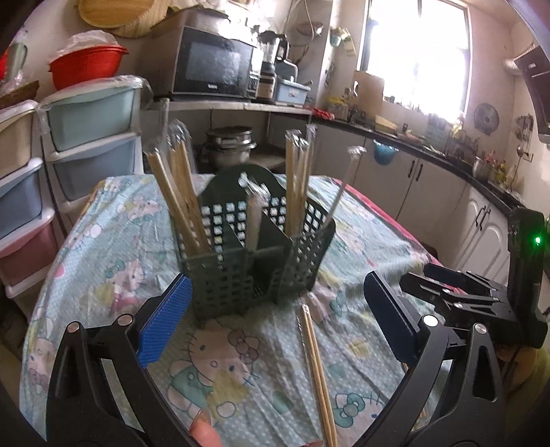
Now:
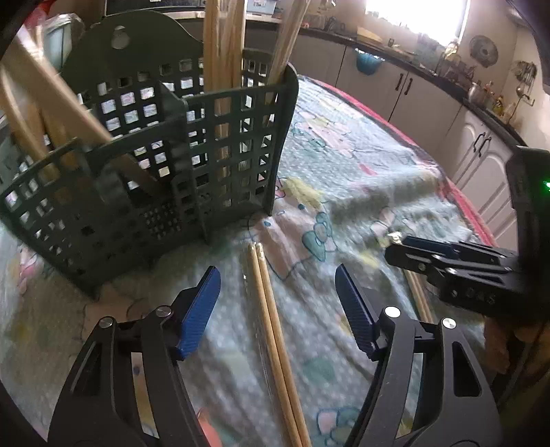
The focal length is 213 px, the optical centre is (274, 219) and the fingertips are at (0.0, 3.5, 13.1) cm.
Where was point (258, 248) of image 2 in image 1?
[305, 307]
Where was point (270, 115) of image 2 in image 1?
[320, 242]
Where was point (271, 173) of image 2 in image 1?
[315, 269]
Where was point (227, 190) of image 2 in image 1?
[292, 277]
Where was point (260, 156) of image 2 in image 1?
[312, 260]
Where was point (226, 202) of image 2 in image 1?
[291, 283]
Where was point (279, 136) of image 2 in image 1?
[323, 252]
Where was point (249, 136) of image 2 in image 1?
[309, 252]
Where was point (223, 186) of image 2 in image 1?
[291, 275]
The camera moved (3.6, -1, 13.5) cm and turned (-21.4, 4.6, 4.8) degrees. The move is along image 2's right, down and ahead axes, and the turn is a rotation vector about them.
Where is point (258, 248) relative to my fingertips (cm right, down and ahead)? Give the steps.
Match in image 1: (305, 307)
Lens distortion: too large to triangulate
Estimated depth ≈ 15.1 cm
Right of the camera = (x - centre x) · depth / focal length = (258 - 274) · 15.1 / 213 = -1.1 cm
Down from the camera = (y - centre y) · depth / focal length = (248 - 219) · 15.1 / 213 = 2.1 cm
Offset = (right, down, depth) - fingertips = (-1.1, 2.1, 15.1) - (0.0, 3.5, 13.1) = (-1.1, -1.4, 2.0) cm
Between the fingers? no
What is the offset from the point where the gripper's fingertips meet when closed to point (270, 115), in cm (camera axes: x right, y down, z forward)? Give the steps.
Match in image 1: (320, 242)
Lens distortion: too large to triangulate
Estimated depth ≈ 11.1 cm
Right of the camera ≈ -0.2 cm
Down from the camera ≈ -5.9 cm
Offset = (right, down, depth) - fingertips = (-0.2, -5.9, 11.1) - (0.0, 3.5, 13.1) = (-0.2, -9.4, -2.0) cm
Between the fingers? no
